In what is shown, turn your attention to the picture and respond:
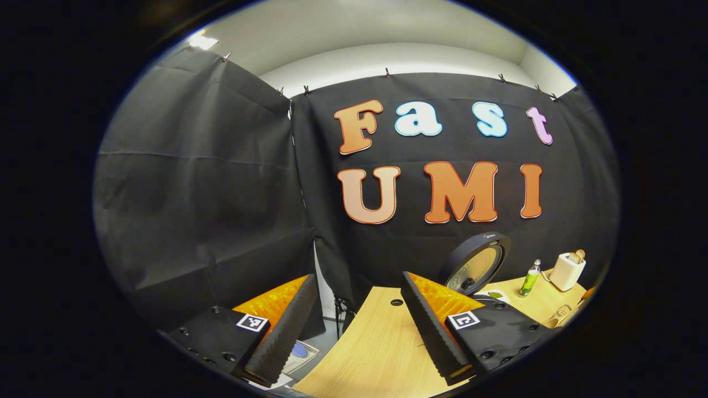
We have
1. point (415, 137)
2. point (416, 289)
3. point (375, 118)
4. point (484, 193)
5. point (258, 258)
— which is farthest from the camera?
point (375, 118)

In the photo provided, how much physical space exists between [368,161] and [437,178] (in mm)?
357

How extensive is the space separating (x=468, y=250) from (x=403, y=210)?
52.6 centimetres

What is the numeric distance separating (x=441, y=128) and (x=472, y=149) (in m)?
0.19

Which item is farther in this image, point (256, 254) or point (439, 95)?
point (439, 95)

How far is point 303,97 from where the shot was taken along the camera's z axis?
3.262 feet

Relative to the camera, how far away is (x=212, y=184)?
452 millimetres

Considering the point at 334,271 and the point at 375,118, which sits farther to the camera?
the point at 334,271

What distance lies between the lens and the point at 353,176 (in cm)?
91.8

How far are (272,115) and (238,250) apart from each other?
0.81 meters

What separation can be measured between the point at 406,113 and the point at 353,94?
0.36 m

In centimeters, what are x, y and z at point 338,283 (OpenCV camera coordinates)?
(-11.1, 64.9, 108.2)

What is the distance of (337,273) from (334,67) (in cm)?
165.0

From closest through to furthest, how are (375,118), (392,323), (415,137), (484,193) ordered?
1. (392,323)
2. (484,193)
3. (415,137)
4. (375,118)

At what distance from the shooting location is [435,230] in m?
0.77

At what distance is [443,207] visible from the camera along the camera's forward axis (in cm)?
74.3

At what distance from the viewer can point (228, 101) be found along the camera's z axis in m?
0.48

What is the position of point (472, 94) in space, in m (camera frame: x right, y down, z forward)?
(0.637, -0.647, 0.622)

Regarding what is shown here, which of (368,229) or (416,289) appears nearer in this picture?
(416,289)

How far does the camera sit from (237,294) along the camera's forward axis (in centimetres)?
43.9

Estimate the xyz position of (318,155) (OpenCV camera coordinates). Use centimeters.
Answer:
(-21.8, -31.2, 101.5)

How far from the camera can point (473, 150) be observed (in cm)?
66.8

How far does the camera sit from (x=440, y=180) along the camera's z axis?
29.06 inches
